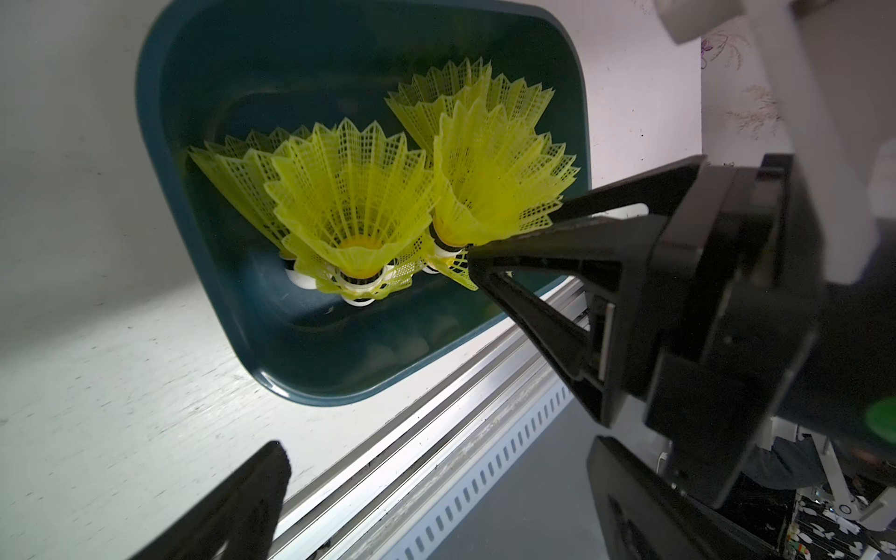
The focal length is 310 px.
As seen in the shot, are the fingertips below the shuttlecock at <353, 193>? Yes.
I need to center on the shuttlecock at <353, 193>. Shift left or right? Left, that's it.
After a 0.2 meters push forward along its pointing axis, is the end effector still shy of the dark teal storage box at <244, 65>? No.
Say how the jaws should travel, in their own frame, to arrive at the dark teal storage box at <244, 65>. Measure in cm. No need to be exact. It's 9 centimeters to the left, 10 centimeters up and 11 centimeters forward in the gripper's frame.
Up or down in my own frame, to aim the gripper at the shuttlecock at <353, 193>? For pointing at the shuttlecock at <353, 193>, the required vertical shift in the gripper frame is up.
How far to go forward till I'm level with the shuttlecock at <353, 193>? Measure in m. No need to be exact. Roughly 0.08 meters.
